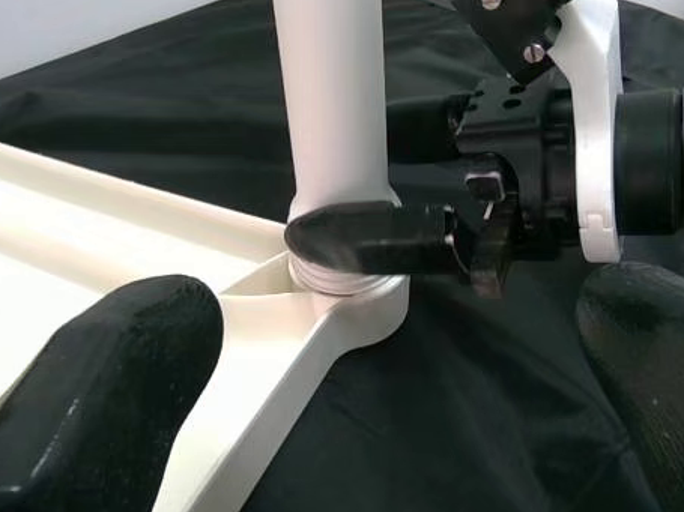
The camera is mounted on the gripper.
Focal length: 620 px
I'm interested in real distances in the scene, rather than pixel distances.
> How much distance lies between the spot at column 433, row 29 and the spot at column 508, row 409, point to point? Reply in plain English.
The distance separating the spot at column 433, row 29 and the spot at column 508, row 409 is roughly 13in.
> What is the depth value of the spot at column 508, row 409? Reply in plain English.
Along the camera's viewing axis, the spot at column 508, row 409 is 9in out.
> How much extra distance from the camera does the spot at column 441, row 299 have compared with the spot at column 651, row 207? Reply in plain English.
The spot at column 441, row 299 is farther from the camera than the spot at column 651, row 207 by 4in.
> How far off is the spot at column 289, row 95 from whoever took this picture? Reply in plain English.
From the look of it, the spot at column 289, row 95 is 8in from the camera.
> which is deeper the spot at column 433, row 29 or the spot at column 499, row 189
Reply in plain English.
Ranking the spot at column 433, row 29 and the spot at column 499, row 189 by depth, the farther comes out as the spot at column 433, row 29.
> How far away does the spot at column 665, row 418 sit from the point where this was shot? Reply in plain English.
The spot at column 665, row 418 appears at a camera distance of 3in.
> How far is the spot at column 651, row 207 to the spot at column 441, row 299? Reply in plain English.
The actual distance between the spot at column 651, row 207 and the spot at column 441, row 299 is close to 4in.
